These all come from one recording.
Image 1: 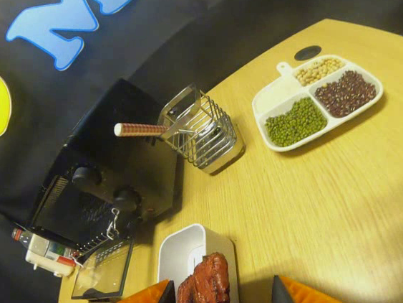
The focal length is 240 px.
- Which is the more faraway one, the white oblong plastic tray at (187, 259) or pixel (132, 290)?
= pixel (132, 290)
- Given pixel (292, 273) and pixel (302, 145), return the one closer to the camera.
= pixel (292, 273)
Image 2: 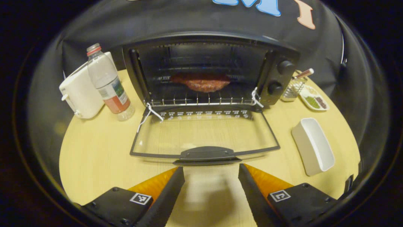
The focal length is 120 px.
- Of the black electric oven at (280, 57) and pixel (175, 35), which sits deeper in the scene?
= black electric oven at (280, 57)
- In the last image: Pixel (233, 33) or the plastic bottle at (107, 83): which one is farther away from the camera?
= plastic bottle at (107, 83)
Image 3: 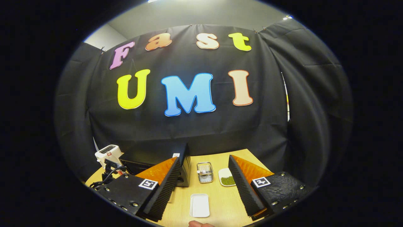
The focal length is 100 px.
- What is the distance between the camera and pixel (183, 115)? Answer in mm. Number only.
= 643
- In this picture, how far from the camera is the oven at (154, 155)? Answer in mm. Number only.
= 389
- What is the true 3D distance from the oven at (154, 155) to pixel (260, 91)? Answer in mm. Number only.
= 816
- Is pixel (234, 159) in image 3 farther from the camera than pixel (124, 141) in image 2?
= no
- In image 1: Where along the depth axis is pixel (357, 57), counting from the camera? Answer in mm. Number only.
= 246
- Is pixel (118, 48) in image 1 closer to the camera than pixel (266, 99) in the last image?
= yes
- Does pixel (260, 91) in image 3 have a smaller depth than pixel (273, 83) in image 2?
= no
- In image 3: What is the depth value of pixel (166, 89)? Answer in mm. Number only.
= 613
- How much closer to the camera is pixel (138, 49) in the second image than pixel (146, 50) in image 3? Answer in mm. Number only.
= 383
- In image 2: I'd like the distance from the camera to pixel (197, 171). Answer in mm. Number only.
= 198
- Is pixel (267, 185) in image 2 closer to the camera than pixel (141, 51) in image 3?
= yes
